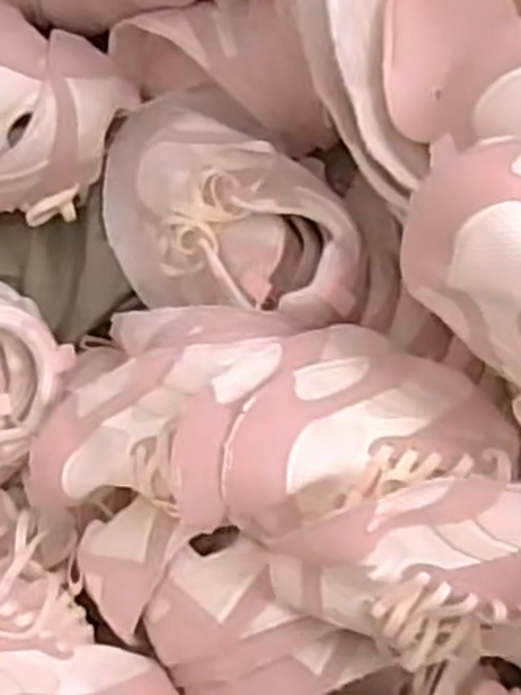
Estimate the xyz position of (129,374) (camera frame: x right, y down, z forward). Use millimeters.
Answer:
(-92, 20, 609)

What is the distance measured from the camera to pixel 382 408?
1.812 ft

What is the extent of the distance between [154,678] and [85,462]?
0.534 feet

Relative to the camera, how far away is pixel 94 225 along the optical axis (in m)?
0.805

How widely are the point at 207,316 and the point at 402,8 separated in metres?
0.231

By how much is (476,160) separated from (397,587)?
256 mm

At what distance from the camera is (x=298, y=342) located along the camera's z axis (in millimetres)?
586

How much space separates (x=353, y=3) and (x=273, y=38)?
0.567 ft

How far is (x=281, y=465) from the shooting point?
517mm

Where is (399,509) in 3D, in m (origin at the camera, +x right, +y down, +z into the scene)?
(0.080, 0.095, 0.503)

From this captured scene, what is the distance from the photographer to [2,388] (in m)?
0.663

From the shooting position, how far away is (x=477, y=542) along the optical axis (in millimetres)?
528

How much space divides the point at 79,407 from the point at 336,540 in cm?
22.6

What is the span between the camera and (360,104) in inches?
22.16

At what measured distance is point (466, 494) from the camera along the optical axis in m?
0.524

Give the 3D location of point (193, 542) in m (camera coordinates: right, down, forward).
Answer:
(-0.048, 0.140, 0.613)

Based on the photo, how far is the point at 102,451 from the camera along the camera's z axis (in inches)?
23.86
